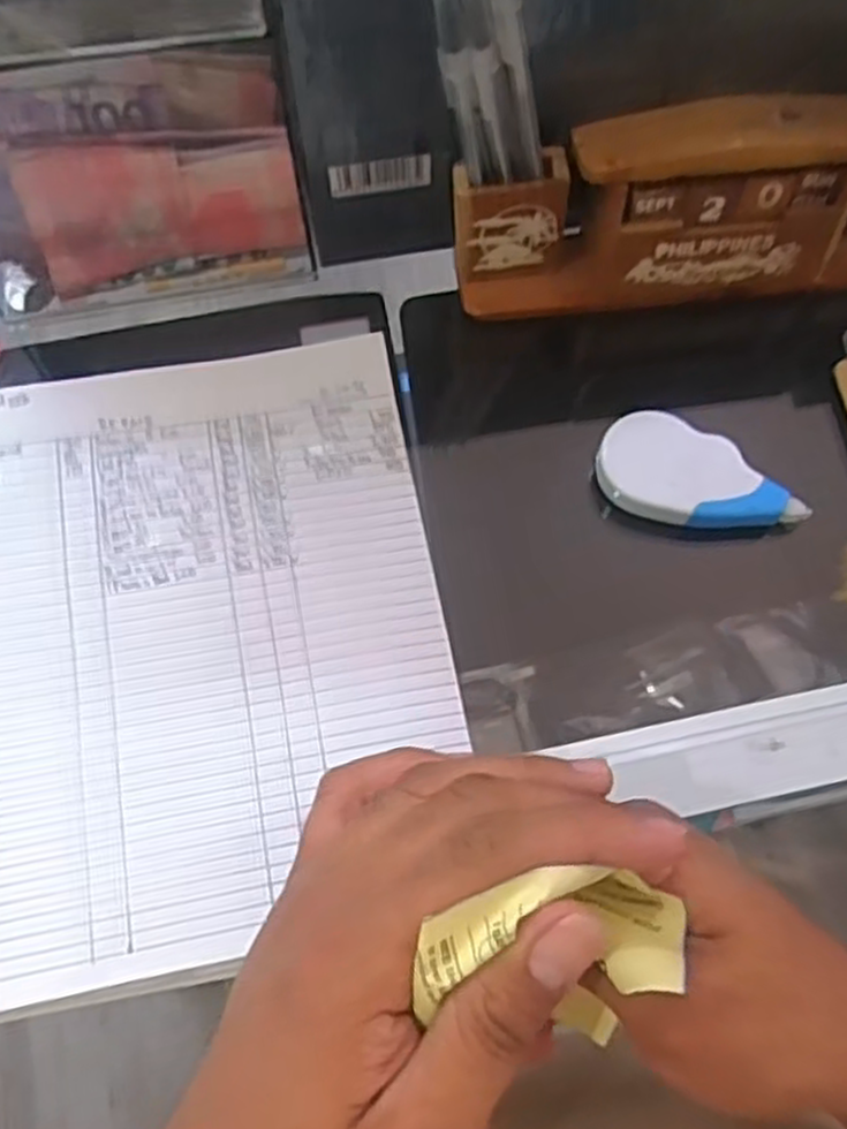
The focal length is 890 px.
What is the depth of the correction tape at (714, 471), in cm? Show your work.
Edges: (605, 430), (806, 519)
Actual span ≈ 9.6 cm
Apparent span = √((806 - 605)² + (519 - 430)²) = 220 px
Depth = focal length × actual span / apparent span = 890 × 9.6 / 220 = 38.8 cm
